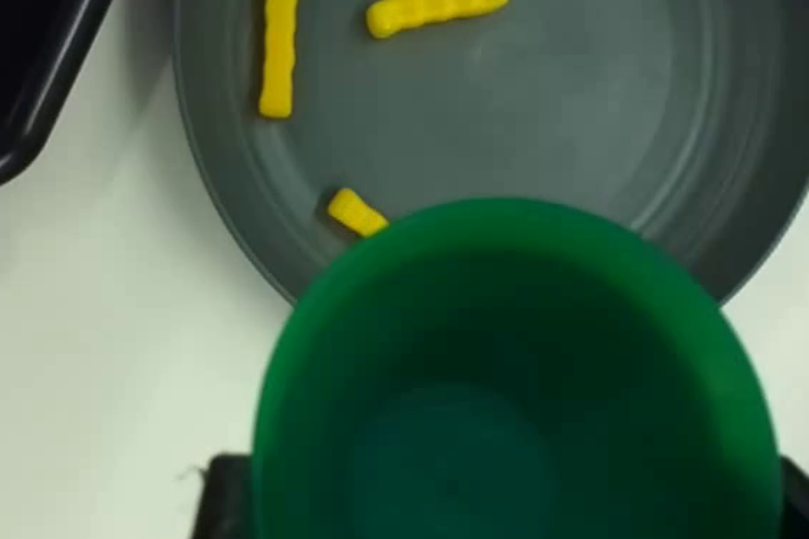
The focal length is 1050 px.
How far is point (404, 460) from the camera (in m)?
0.183
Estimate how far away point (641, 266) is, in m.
0.156
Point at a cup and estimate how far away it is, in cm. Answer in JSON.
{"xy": [516, 482], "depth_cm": 18.5}
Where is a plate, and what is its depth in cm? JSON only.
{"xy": [589, 92], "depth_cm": 41.6}
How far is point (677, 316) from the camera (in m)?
0.155
